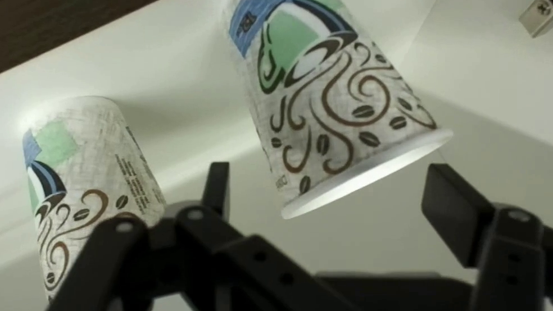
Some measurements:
Input: Work out how far the point at (399, 5) is from the bottom shelf seen at (157, 56). Measure in centimeters. A rough figure will do. Tell me briefly.
Output: Around 19 cm.
Input: Work out how far the point at (181, 219) is from the hinge-side cup seen at (331, 87). Measure in centimeters. A rough figure will do. Tell me briefly.
Output: Around 9 cm.
Input: Work out how far the point at (176, 97) is from the point at (37, 22). Measure in centimeters. A rough figure will do. Tell me briefly.
Output: Around 11 cm.
Input: Work out how far the point at (38, 259) is from the point at (11, 47). Measure in centimeters. A rough figure will do. Tell me briefly.
Output: Around 37 cm.
Input: Say the depth of the bottom shelf seen at (157, 56). Measure in centimeters. A rough figure will do. Tell me briefly.
Output: 23 cm.
Input: In this picture, how far from the camera is the point at (228, 120) (centimeters)? A rough figure will do. Tell me briefly.
Output: It's roughly 38 cm from the lens.
